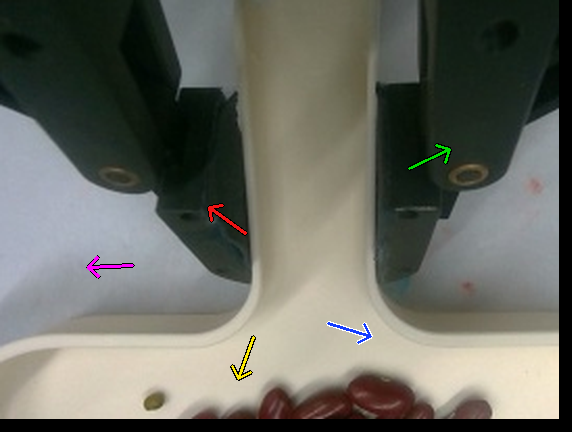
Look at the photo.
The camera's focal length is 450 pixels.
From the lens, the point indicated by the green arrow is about 59 millimetres away.
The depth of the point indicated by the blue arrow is 104 millimetres.
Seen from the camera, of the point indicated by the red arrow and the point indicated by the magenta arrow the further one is the point indicated by the magenta arrow.
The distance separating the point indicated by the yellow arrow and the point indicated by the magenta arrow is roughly 48 millimetres.
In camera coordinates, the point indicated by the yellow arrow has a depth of 111 millimetres.
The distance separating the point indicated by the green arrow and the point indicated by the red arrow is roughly 38 millimetres.
